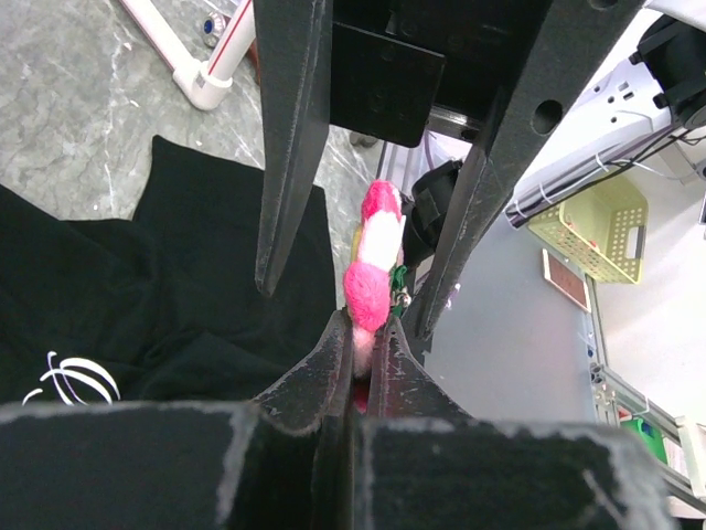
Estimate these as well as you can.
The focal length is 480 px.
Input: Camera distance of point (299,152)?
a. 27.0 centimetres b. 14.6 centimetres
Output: b.
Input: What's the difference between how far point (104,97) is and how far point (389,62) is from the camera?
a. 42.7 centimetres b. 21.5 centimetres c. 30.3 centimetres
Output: c.
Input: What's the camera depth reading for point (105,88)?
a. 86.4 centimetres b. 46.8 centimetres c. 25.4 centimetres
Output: b.
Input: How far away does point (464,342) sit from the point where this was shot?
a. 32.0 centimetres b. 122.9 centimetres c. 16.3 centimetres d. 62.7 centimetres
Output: d.
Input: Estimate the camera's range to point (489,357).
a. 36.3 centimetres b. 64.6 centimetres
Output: b.
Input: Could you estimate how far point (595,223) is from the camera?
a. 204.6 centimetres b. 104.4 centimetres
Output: b.
